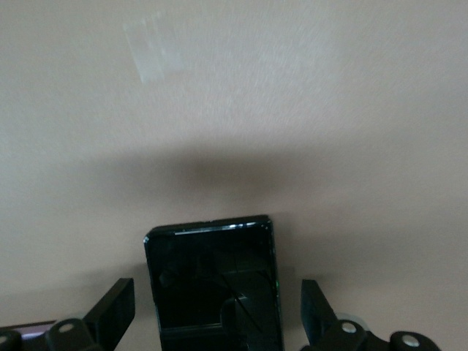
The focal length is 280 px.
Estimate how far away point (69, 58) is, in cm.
14.6
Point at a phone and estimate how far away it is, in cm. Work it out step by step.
Position in the image: (213, 274)
Edge pixels: (153, 295), (278, 282)
Apparent size = sqrt((278 - 153)^2 + (295 - 282)^2) = 126 px
True size ≈ 6.8 cm
Distance = focal length * true size / apparent size = 280 * 6.8 / 126 = 15.1 cm
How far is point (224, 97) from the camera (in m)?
0.151
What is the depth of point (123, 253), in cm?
16.7
